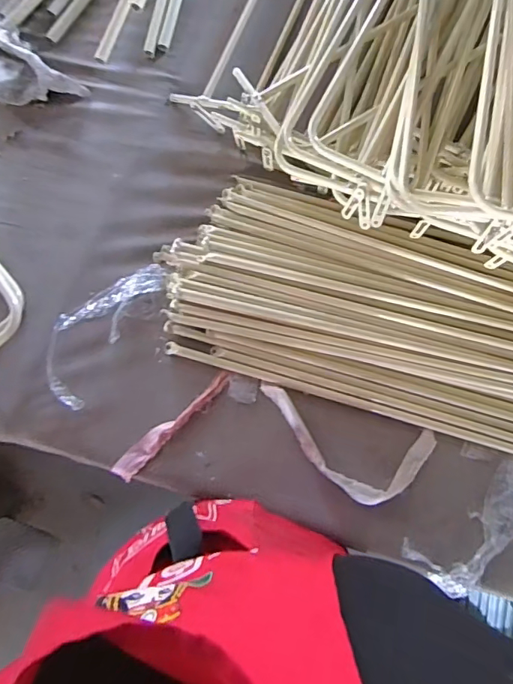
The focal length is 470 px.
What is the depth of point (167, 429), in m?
0.688
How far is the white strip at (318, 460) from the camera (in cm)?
69.5
